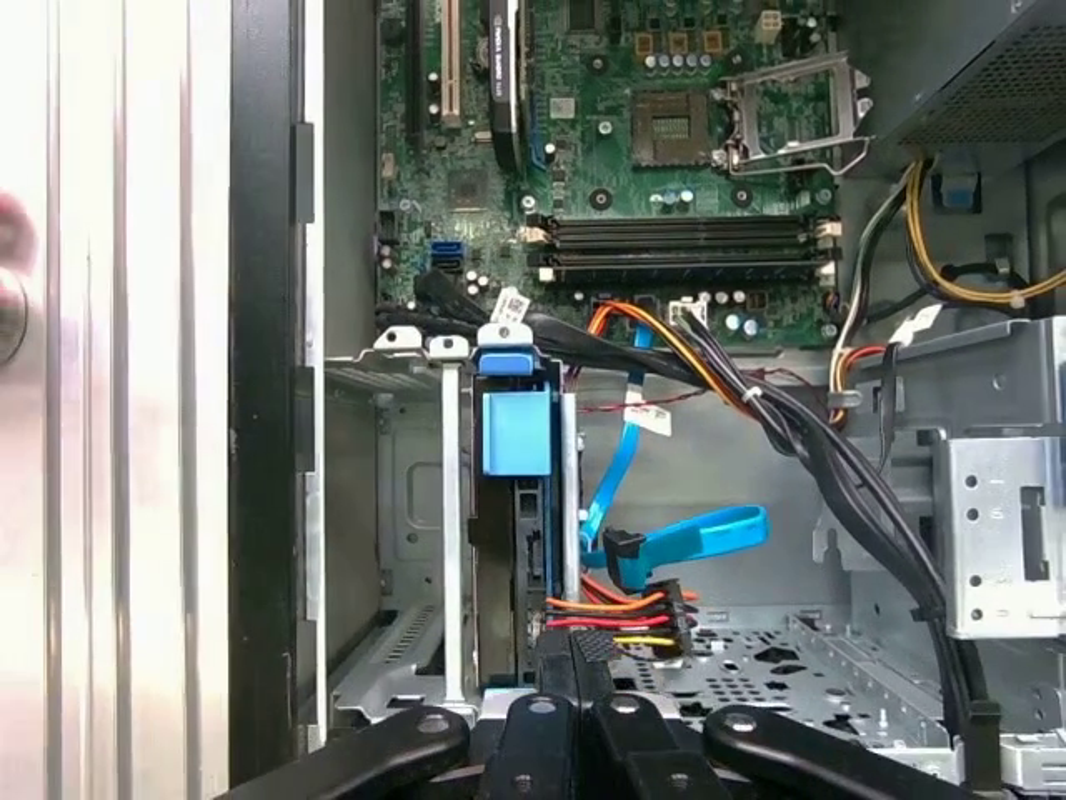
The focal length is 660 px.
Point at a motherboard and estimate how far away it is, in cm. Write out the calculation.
Position in the image: (667, 150)
Opposite edges: (380, 175), (831, 175)
Apparent size = 831 - 380 = 451 px
True size ≈ 24.0 cm
Depth = focal length * true size / apparent size = 660 * 24.0 / 451 = 35.1 cm
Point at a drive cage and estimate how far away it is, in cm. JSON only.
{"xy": [453, 517], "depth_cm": 21.0}
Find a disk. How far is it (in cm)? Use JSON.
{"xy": [508, 552], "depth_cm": 21.2}
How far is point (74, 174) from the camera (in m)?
0.383
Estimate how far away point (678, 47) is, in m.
0.348
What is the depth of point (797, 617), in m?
0.353
